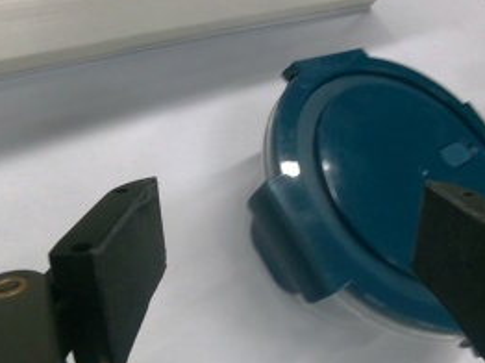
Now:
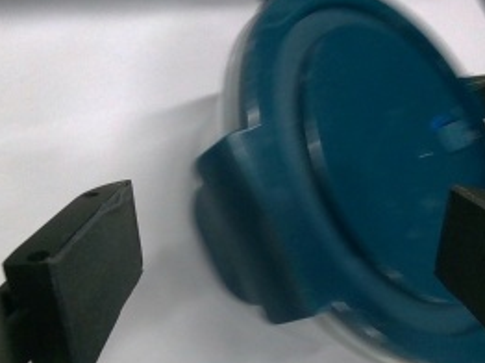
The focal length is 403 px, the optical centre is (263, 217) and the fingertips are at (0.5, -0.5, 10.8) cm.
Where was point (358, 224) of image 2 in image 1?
[367, 230]
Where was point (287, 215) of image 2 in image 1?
[312, 228]
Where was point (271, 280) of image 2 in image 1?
[305, 274]
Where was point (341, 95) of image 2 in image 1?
[352, 138]
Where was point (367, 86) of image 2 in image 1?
[375, 127]
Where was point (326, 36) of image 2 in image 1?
[338, 96]
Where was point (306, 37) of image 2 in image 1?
[322, 100]
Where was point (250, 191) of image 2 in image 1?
[285, 216]
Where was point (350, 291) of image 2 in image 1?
[363, 276]
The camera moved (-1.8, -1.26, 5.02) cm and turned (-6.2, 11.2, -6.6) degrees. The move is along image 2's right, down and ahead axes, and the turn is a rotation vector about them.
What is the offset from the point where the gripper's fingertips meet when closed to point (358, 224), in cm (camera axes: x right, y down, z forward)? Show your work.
In image 1: (367, 230)
Lens distortion: small
Without the rotation = (367, 230) rotated by (6.2, -11.2, 6.6) degrees = (287, 194)
Shift in x = 287 − 358 = -71 px
Pixels from centre = 287 − 263 = 24 px
Depth = (focal length × move right − pixels from centre × move ahead) / shift = (403 × (-1.8) − 24 × 5.02) / (-71) = (-725.4 − 120.48) / (-71) = -845.88 / (-71) = 11.9 cm
Right of the camera = (x − centre x) × depth / focal length = (358 − 263) × 11.9 / 403 = 2.8 cm
Down from the camera = (y − centre y) × depth / focal length = (224 − 217) × 11.9 / 403 = 0.2 cm
From the fingertips = (right, down, depth) − fingertips = (2.8, 0.2, 11.9) − (0.5, -0.5, 10.8) = (2.3, 0.7, 1.1) cm
Would closing now pinch that exact spot? maybe
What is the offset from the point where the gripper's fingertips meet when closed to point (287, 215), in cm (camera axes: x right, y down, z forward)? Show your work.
In image 1: (312, 228)
Lens distortion: small
Without the rotation = (312, 228) rotated by (6.2, -11.2, 6.6) degrees = (234, 185)
Shift in x = 234 − 287 = -53 px
Pixels from centre = 234 − 263 = -29 px
Depth = (focal length × move right − pixels from centre × move ahead) / shift = (403 × (-1.8) − (-29) × 5.02) / (-53) = (-725.4 − (-145.58)) / (-53) = -579.82 / (-53) = 10.9 cm
Right of the camera = (x − centre x) × depth / focal length = (287 − 263) × 10.9 / 403 = 0.6 cm
Down from the camera = (y − centre y) × depth / focal length = (215 − 217) × 10.9 / 403 = -0.1 cm
From the fingertips = (right, down, depth) − fingertips = (0.6, -0.1, 10.9) − (0.5, -0.5, 10.8) = (0.1, 0.4, 0.1) cm
Would closing now pinch that exact spot? yes
